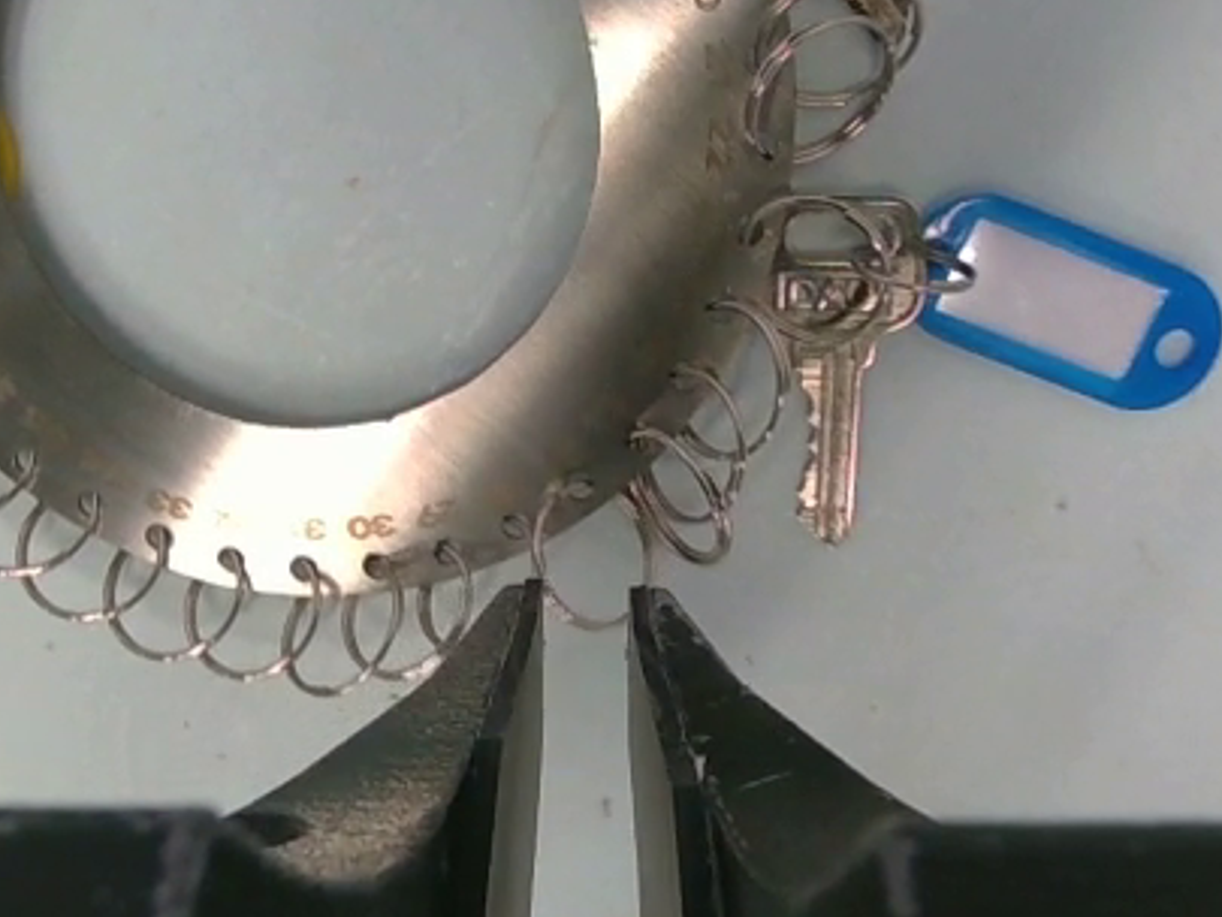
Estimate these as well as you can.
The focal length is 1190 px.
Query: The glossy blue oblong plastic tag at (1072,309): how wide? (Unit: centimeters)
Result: That'd be about 2.2 cm.
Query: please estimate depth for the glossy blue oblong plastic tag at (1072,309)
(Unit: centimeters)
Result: 17.7 cm, roughly.
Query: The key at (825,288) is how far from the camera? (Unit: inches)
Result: Roughly 6.9 in.
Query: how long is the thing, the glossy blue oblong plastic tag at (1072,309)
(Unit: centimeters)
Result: It comes to about 3.9 cm.
